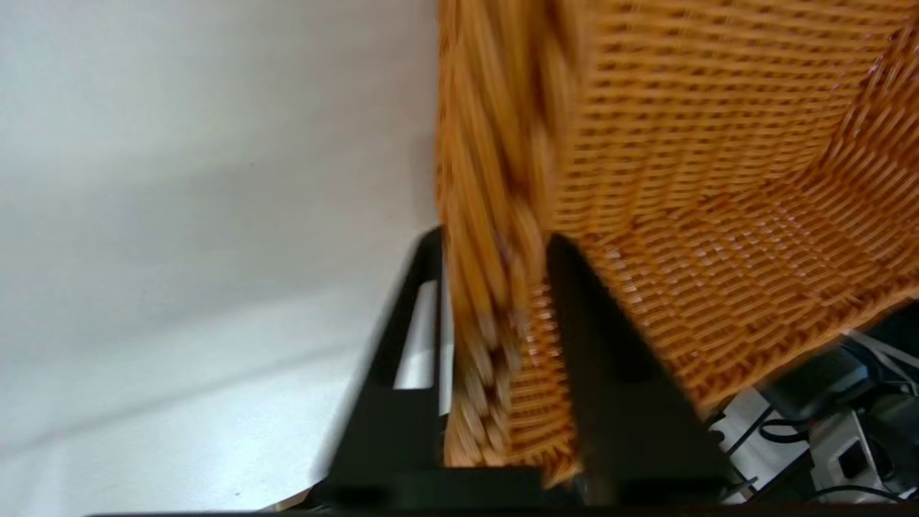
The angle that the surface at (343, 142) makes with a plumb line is 90°.
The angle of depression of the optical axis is 42°.
